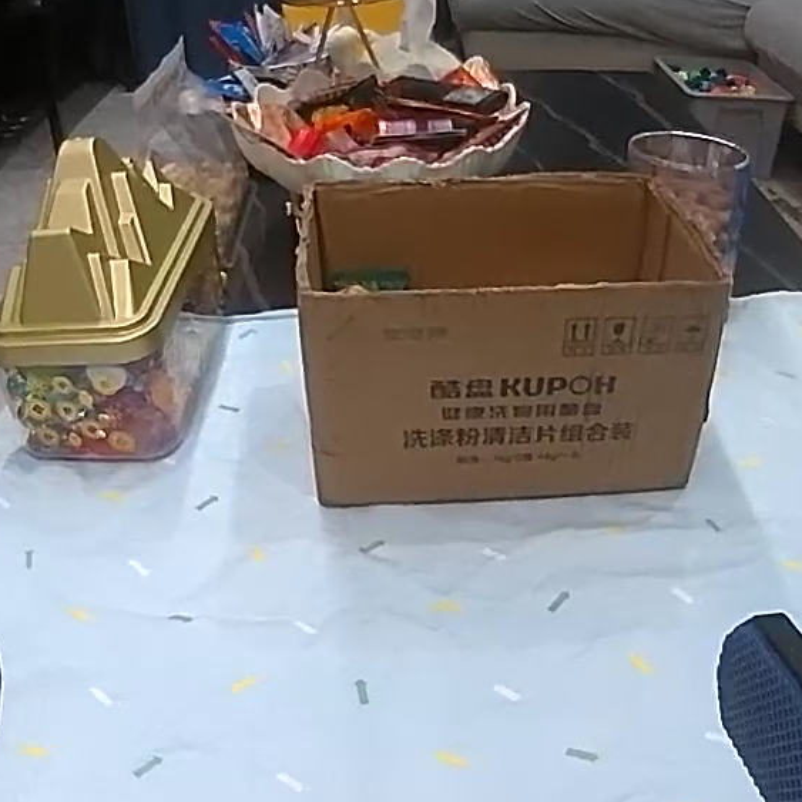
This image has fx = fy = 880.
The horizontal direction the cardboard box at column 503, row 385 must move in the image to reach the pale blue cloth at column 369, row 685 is left.
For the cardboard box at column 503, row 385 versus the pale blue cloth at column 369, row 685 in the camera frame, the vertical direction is up.
